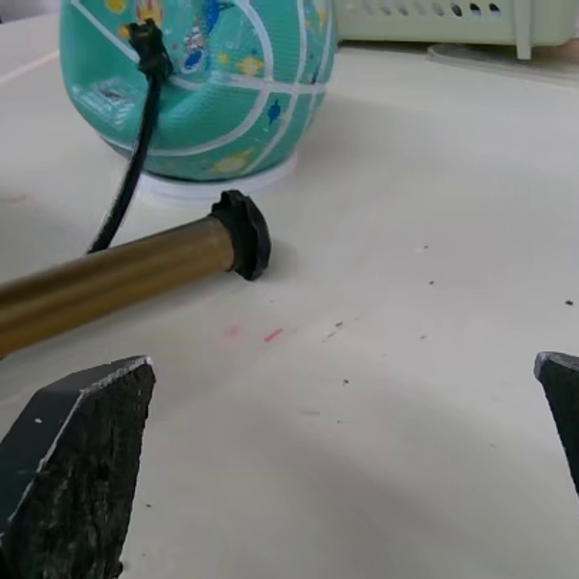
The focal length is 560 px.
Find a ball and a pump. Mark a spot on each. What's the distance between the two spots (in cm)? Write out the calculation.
Ball: pixel (198, 74), depth ≈ 28.6 cm
Pump: pixel (71, 299), depth ≈ 23.6 cm
Difference across the image ≈ 12.7 cm
Depth difference = 28.6 − 23.6 = 5.0 cm
Straight-line distance = √(difference across the image² + depth difference²) = √(12.7² + 5.0²) = 13.6 cm
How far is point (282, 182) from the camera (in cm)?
37.5
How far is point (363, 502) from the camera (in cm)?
19.0
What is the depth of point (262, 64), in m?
0.288
